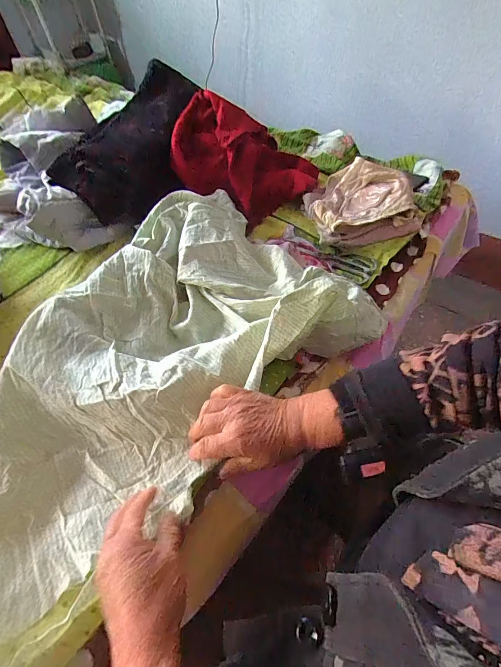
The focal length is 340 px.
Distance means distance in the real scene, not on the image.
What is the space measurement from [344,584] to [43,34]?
250.5cm

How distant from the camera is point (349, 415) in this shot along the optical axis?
0.352 m

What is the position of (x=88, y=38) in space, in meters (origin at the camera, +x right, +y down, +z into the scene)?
(-0.913, -1.663, 1.911)

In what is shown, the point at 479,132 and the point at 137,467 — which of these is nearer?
the point at 137,467

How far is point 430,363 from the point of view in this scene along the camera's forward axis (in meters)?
0.331

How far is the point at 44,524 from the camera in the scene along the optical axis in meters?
0.388

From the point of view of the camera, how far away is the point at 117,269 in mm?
534

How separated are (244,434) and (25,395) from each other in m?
0.279

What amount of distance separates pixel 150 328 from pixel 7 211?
511mm

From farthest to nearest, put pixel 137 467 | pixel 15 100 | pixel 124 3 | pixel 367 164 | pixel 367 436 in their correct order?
1. pixel 124 3
2. pixel 15 100
3. pixel 367 164
4. pixel 137 467
5. pixel 367 436

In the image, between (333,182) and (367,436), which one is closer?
(367,436)

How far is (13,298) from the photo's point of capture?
0.635 metres

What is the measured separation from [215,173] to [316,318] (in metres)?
0.421

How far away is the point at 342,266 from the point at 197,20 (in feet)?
5.380

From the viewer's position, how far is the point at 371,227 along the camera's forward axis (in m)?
0.642

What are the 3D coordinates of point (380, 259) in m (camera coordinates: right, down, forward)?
(0.243, -0.138, 0.635)

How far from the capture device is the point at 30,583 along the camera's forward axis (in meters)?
0.353

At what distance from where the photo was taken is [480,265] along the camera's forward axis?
1.192 metres

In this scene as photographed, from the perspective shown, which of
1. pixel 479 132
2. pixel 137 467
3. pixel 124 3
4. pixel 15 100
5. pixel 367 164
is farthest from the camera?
pixel 124 3

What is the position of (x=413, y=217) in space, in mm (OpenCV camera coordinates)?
(316, -225, 660)

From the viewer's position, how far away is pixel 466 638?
0.181 meters

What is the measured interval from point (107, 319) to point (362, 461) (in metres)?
0.386
